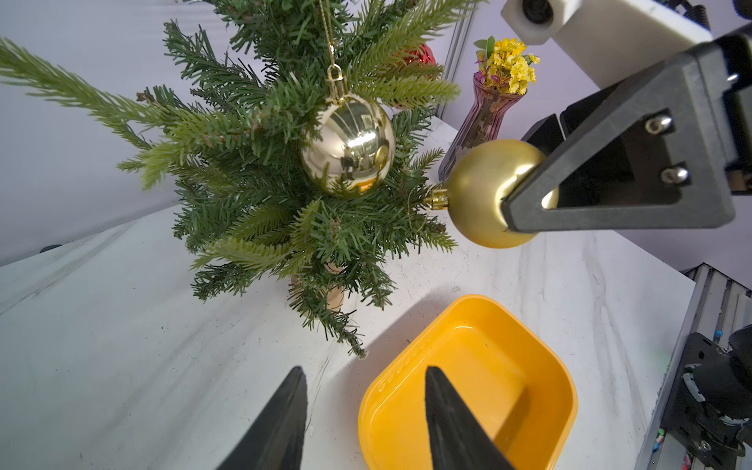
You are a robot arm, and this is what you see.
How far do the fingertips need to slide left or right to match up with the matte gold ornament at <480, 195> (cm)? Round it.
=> 6cm right.
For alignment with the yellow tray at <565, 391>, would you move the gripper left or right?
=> Right.
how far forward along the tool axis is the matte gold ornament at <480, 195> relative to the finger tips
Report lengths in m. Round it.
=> Roughly 0.07m.
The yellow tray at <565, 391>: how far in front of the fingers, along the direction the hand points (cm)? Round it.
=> Roughly 13cm.
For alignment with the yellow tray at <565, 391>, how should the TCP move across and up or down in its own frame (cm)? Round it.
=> 22cm right and 20cm down.
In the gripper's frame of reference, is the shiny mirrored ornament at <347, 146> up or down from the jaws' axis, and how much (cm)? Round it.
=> 6cm up.
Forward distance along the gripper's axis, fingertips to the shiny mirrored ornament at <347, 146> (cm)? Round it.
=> Roughly 9cm.
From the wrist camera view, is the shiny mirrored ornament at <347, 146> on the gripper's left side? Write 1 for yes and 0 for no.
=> 1
